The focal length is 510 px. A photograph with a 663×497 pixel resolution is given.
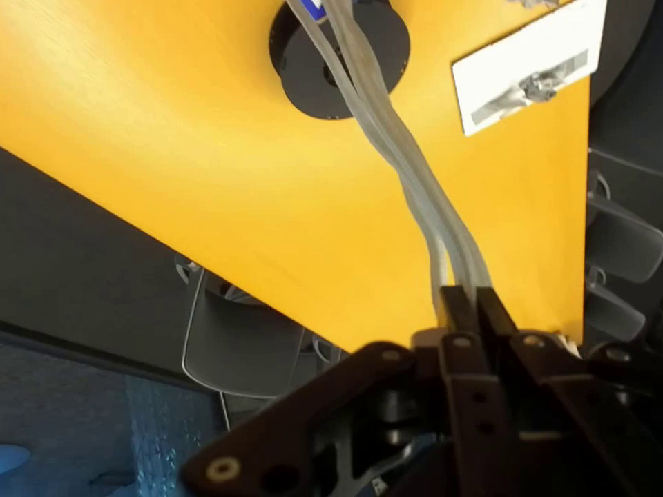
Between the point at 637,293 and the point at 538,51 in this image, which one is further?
the point at 637,293

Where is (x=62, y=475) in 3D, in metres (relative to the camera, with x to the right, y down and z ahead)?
(-2.055, 1.752, 4.091)

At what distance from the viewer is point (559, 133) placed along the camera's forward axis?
119.6 cm

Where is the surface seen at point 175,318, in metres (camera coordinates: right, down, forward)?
(-0.915, 0.416, 3.095)

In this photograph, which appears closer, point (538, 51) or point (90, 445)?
point (538, 51)

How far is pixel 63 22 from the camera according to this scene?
2.173ft

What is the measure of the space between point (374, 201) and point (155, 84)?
1.777ft

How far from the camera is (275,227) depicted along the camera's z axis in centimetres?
112.2

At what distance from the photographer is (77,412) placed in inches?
134.77

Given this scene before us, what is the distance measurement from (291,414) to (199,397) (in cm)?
395.7

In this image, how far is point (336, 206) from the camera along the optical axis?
1125mm

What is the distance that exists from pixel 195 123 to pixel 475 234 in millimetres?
930

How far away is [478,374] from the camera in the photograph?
10.9 centimetres

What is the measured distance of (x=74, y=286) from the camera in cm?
257.8

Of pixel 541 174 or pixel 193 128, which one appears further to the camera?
pixel 541 174

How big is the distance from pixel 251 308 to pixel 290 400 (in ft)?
4.467

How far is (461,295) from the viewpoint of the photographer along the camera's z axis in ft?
0.510

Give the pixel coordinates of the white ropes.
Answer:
[410, 161]
